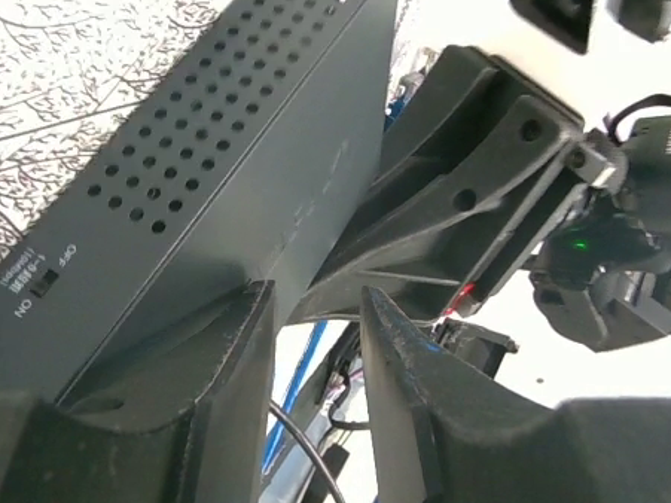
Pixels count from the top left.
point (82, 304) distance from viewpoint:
0.102 m
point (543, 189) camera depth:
0.219 m
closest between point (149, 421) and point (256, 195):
Point (149, 421)
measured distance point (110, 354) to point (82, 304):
0.011 m
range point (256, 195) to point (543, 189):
0.133 m
